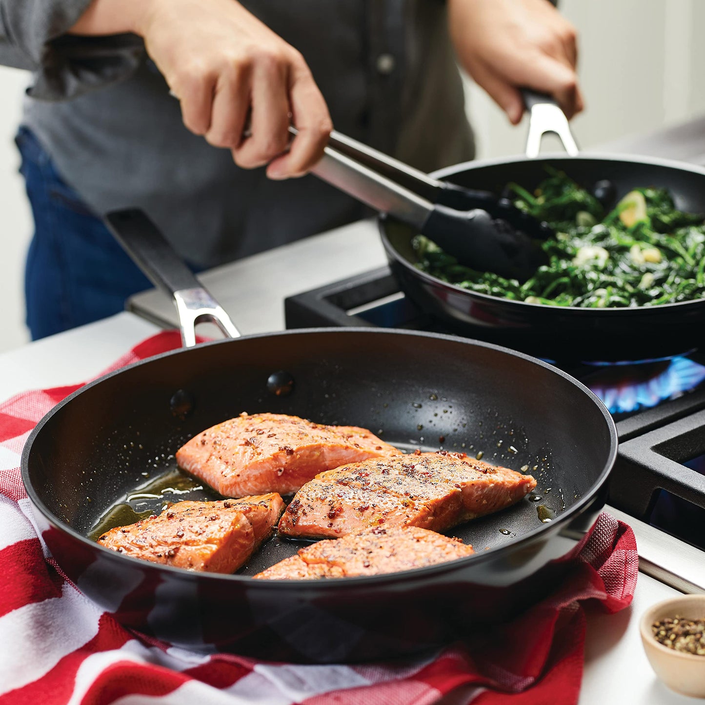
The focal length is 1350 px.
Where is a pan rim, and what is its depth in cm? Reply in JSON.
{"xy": [346, 580], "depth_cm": 58.5}
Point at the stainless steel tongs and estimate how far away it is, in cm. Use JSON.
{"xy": [445, 201], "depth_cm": 92.2}
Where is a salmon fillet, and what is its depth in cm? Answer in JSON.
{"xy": [401, 495], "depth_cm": 71.2}
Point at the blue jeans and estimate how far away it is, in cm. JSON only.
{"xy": [68, 252], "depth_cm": 118.5}
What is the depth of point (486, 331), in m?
0.808
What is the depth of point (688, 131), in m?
1.339
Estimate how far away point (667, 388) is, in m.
0.820
